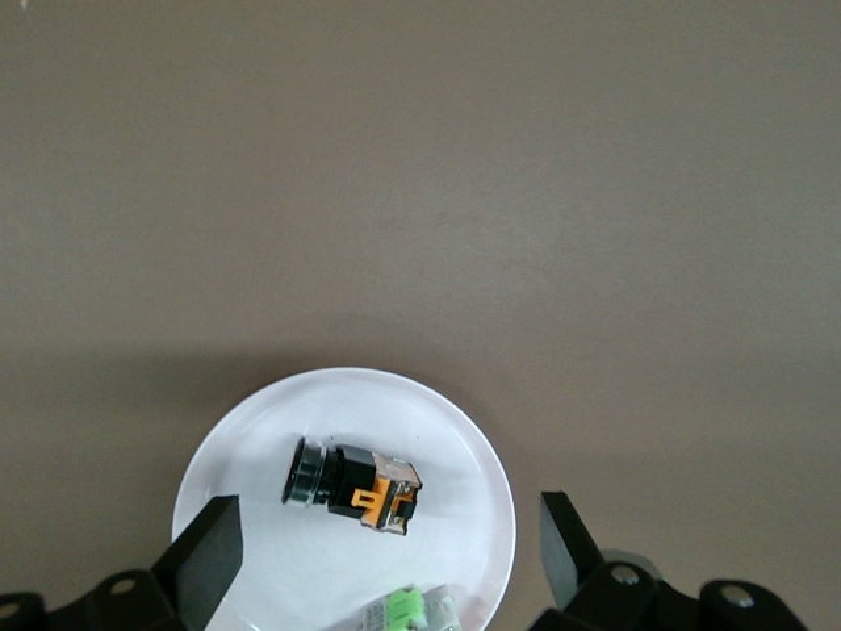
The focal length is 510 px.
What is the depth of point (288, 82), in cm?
28.5
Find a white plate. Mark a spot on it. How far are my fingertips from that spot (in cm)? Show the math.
Where the fingertips would meet: pixel (390, 502), depth ≈ 16.4 cm
White plate: pixel (313, 565), depth ≈ 29.0 cm
Ahead = object depth - fingertip depth = 29.0 - 16.4 = 12.6 cm
Right of the fingertips ≈ -5.2 cm
Down from the fingertips ≈ 8.3 cm
Total distance = √(ahead² + right² + down²) = √(12.6² + (-5.2)² + 8.3²) = 16.0 cm
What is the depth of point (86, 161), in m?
0.28
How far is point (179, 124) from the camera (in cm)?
28.2
